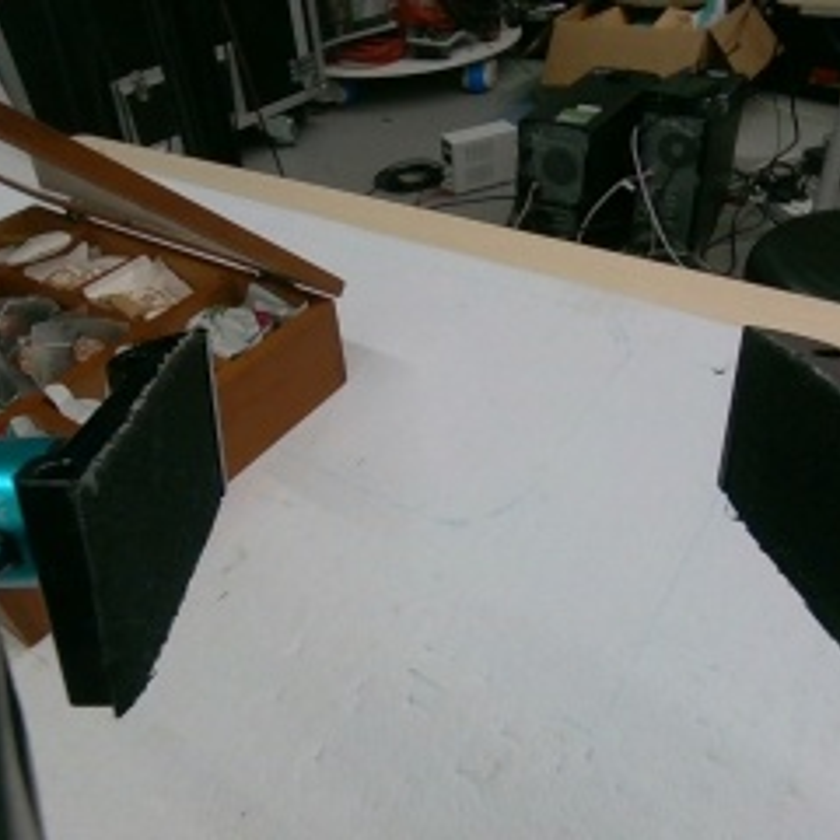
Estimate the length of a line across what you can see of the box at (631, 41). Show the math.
Physical size ≈ 68.6 cm
Edge pixels: (552, 46), (772, 34)
Size in pixels = sqrt((772 - 552)^2 + (46 - 34)^2) = 220 px
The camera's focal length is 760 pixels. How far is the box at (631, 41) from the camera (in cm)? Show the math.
Depth = focal length * physical size / size in pixels = 760 * 68.6 / 220 = 237.0 cm
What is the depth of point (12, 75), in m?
1.753
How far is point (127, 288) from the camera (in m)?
0.403
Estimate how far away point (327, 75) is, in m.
2.703
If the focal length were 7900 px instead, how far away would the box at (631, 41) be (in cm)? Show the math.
Depth = focal length * physical size / size in pixels = 7900 * 68.6 / 220 = 2463.4 cm
